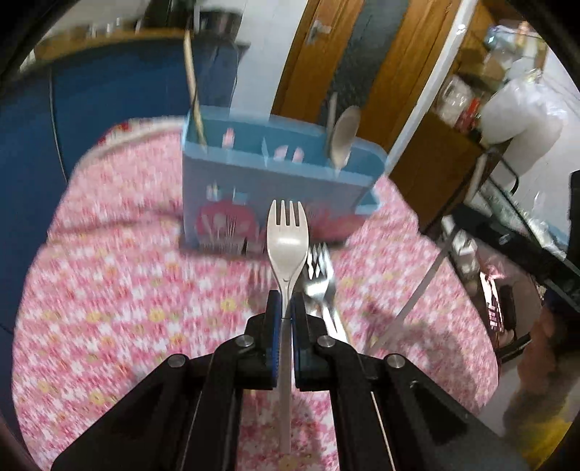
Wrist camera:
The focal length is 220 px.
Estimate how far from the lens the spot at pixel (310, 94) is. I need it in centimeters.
I'd say 116.4 cm.
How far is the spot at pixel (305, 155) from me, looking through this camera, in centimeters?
Roughly 21.0 cm.
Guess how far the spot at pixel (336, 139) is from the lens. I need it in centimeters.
18.7 cm from the camera.
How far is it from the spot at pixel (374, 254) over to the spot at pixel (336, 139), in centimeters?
It's about 14.8 cm.
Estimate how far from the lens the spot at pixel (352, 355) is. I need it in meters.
About 0.071 m.
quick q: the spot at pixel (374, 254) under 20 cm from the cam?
no
